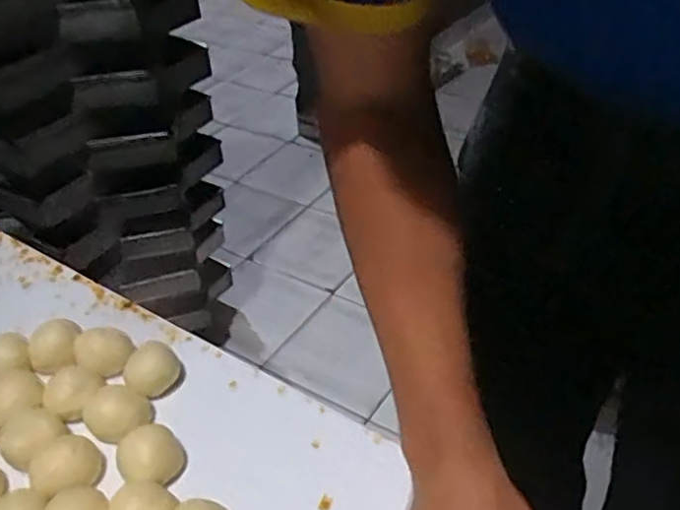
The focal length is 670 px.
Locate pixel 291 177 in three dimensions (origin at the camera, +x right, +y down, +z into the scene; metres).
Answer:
(-0.156, -0.250, 2.162)

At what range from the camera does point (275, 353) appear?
157.0cm

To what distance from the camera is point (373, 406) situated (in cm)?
142.2

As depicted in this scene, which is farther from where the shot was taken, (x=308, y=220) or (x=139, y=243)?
(x=308, y=220)

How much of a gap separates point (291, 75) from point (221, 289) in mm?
1152

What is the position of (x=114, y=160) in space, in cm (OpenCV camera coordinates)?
(-40.3, -16.8, 119.7)

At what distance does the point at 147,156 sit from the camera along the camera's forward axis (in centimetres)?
123.6

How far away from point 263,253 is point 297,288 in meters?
0.191

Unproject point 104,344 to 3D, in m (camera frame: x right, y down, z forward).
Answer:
(-0.199, 0.075, 0.564)

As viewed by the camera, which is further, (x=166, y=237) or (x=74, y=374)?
(x=166, y=237)

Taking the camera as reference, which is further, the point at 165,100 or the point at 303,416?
the point at 165,100

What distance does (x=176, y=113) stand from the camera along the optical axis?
4.143ft

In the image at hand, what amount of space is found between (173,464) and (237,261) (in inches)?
54.60

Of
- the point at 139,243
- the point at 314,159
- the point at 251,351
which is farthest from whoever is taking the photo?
the point at 314,159

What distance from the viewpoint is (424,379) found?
0.426 meters

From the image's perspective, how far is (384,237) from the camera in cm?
42.8

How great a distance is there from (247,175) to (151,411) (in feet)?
5.916

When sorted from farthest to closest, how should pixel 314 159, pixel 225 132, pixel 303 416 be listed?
1. pixel 225 132
2. pixel 314 159
3. pixel 303 416

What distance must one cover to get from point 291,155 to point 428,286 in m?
1.867

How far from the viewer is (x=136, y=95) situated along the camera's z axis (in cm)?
117.6

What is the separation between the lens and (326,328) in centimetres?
158.8

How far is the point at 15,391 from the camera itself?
1.763 ft

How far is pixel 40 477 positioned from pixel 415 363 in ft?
0.931
